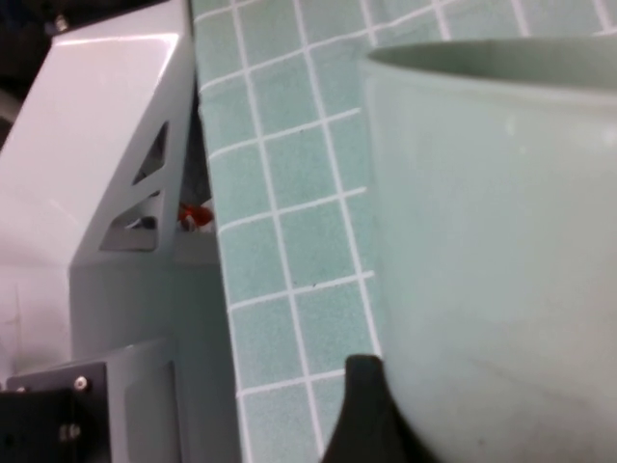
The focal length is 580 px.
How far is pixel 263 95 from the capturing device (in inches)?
13.76

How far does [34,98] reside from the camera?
410 mm

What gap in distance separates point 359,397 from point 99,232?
0.389 meters

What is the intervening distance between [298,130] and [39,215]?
220 millimetres

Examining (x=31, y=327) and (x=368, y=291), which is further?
(x=31, y=327)

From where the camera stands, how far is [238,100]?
35.4 centimetres

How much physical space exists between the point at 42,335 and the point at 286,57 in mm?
271

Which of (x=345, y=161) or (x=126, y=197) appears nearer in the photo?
(x=345, y=161)

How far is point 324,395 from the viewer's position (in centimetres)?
29.7

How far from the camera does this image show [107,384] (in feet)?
1.059

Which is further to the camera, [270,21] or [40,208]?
[40,208]

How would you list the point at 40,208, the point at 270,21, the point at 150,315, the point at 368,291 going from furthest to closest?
the point at 150,315 → the point at 40,208 → the point at 270,21 → the point at 368,291

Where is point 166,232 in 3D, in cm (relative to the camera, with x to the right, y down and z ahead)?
(-12.0, -0.6, 51.9)

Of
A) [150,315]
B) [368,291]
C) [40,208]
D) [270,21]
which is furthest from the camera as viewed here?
[150,315]

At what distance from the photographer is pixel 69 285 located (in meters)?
0.442

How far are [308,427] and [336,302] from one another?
0.213 ft

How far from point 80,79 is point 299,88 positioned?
6.28 inches

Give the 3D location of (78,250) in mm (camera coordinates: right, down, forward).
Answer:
(-167, 8, 440)

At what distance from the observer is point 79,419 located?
0.318m

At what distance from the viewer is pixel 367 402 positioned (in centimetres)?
9.4

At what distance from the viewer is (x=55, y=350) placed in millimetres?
430

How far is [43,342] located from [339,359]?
25.0 centimetres

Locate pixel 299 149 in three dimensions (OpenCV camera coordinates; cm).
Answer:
(-0.1, -5.1, 33.4)
